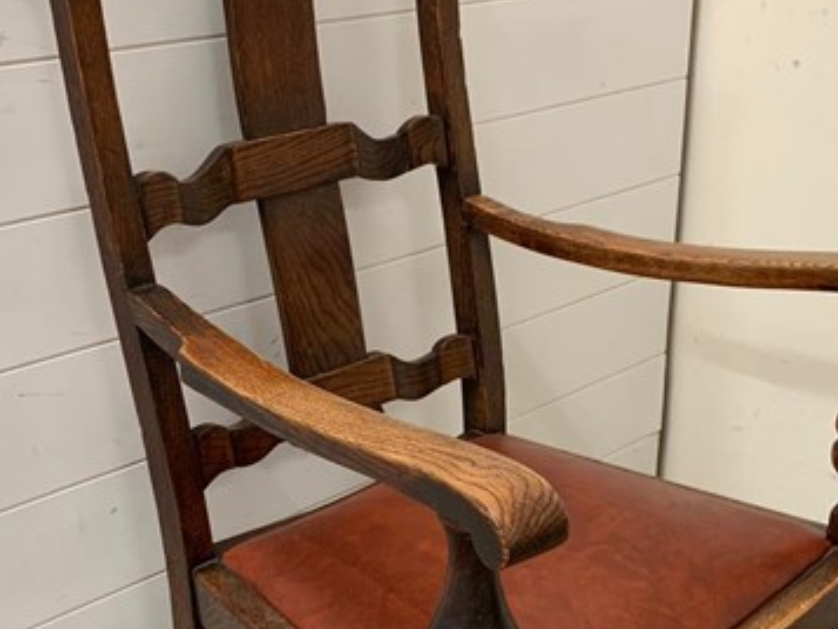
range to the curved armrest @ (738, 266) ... 1.59 meters.
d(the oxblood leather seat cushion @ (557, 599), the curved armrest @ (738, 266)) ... 0.38 meters.
